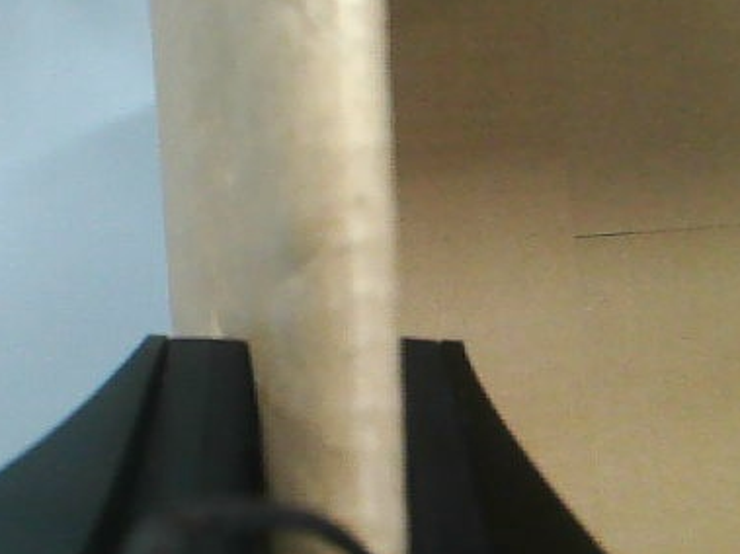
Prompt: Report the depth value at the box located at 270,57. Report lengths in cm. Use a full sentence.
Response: From where the picture was taken, the box located at 270,57 is about 9.9 cm away.

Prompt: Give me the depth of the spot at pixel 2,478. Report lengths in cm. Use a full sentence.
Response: The estimated depth of the spot at pixel 2,478 from the camera is 8.3 cm.

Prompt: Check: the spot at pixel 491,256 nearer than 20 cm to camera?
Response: No

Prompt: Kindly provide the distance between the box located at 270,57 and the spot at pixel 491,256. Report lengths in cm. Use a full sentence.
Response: Measured in 3D, the distance from the box located at 270,57 to the spot at pixel 491,256 is 25.8 cm.

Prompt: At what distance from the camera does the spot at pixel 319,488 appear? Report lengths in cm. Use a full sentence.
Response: The z-distance from the camera to the spot at pixel 319,488 is 9.0 cm.

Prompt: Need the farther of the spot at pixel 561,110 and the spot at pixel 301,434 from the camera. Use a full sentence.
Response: Seen from the camera, of the spot at pixel 561,110 and the spot at pixel 301,434 the further one is the spot at pixel 561,110.

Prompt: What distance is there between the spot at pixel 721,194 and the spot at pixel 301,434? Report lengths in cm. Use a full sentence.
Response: The segment joining the spot at pixel 721,194 and the spot at pixel 301,434 has a length of 32.6 cm.

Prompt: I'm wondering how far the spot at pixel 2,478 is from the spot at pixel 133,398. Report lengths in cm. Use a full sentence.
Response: The Euclidean distance from the spot at pixel 133,398 to the spot at pixel 2,478 measures 1.9 cm.

